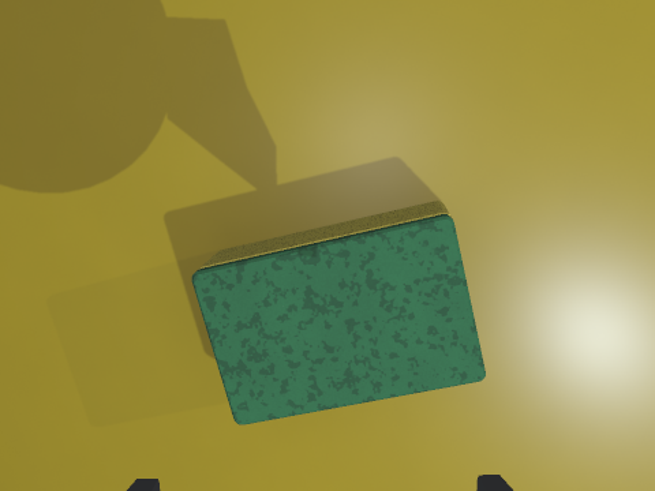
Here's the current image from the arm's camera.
- Tell me if the sponge near (341,315) is nearer to the camera than 10 centimetres.
A: No B: Yes
- A
- What's the distance from my viewpoint to pixel (501,314)?
A: 26.0 centimetres B: 17.9 centimetres C: 12.4 centimetres D: 37.5 centimetres
- A
- Which one's further back, pixel (422,22) or pixel (352,454)?
A: pixel (352,454) B: pixel (422,22)
- A
- Judging from the image, how far is the sponge near (341,315) from pixel (352,454)?
A: 16.2 centimetres B: 8.8 centimetres
- B
- what depth is pixel (386,364) at
A: 48.6 centimetres B: 23.0 centimetres
- B
- Which of these two is further from the camera: pixel (336,300), pixel (47,281)?
A: pixel (336,300) B: pixel (47,281)
- B
- Estimate, in the real 3D scene, the distance from pixel (336,300) to pixel (47,281).
A: 8.5 centimetres B: 13.7 centimetres
- B
- how far pixel (386,364) from pixel (586,231)
A: 6.0 centimetres B: 25.7 centimetres C: 9.7 centimetres D: 15.8 centimetres
- C
